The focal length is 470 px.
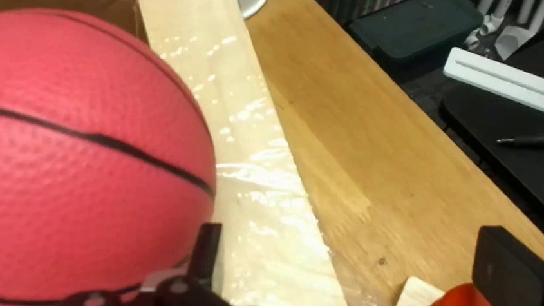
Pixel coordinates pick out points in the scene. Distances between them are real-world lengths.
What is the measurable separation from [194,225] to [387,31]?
54.19 inches

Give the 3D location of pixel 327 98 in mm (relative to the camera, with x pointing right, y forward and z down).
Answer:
(33, 283, -32)

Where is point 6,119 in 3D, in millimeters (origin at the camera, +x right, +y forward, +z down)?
(-67, 119, -8)

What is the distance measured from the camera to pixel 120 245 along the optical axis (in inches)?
5.20

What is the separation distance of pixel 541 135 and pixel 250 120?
1.092ft

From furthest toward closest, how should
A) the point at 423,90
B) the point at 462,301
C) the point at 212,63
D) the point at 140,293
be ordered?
the point at 423,90, the point at 212,63, the point at 462,301, the point at 140,293

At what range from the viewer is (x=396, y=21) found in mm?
1457

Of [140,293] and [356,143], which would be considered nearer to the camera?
[140,293]

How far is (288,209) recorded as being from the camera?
212 mm

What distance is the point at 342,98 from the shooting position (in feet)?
0.93

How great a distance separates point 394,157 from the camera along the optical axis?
0.861 ft

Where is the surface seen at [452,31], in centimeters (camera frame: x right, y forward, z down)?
(53.9, 144.5, -36.4)

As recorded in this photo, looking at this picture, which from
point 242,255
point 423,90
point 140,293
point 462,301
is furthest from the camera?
point 423,90

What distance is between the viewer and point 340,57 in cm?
30.3

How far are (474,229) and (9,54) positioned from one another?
8.56 inches

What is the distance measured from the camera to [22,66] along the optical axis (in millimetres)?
126

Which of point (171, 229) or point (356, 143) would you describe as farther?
point (356, 143)

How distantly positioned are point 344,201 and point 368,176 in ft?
0.07

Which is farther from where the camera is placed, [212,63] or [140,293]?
[212,63]

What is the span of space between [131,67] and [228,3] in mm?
137

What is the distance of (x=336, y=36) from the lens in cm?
31.4

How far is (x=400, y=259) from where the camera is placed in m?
0.23

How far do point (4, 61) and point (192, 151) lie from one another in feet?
0.19
